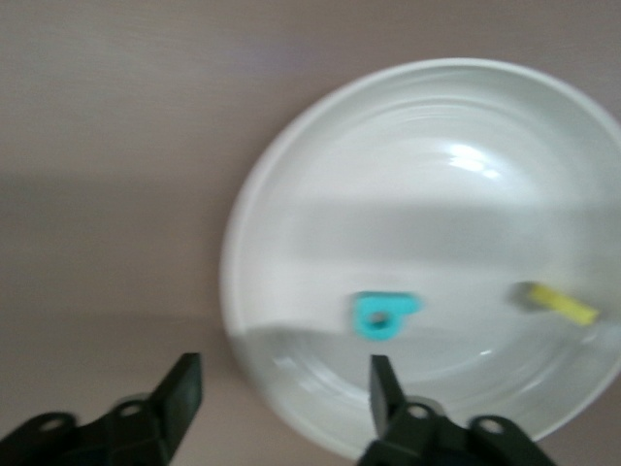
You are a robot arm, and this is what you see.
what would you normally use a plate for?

it's normally used for serving or holding food.

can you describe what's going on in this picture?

a shiny, pale round dish sits on a plain brownish surface, with a small teal piece that has a hole in it and a small yellow piece inside. two black gripper fingers poke in from the bottom edge. the whole image is a bit blurry.

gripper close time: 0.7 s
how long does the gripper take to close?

it takes 0.7 s to close.

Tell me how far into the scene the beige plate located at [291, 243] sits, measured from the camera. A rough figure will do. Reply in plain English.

About 19 cm from the camera.

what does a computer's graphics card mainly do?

renders images for the display

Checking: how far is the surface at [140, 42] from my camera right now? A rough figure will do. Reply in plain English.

About 17 cm.

